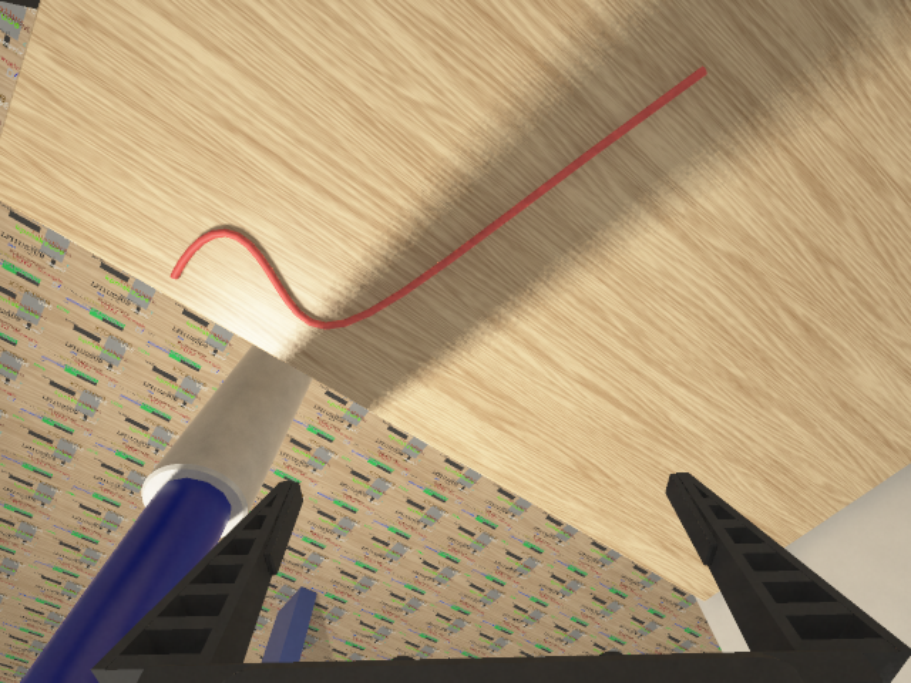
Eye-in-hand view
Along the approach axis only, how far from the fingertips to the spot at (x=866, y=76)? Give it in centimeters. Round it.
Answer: roughly 23 cm
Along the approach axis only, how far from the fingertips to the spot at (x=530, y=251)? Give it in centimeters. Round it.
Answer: roughly 23 cm
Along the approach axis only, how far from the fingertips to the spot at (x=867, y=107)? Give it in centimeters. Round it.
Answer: roughly 23 cm
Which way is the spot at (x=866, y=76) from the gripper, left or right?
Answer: right
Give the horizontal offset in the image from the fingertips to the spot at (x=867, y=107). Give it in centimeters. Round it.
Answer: 25 cm right
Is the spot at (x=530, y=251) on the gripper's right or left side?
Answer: right
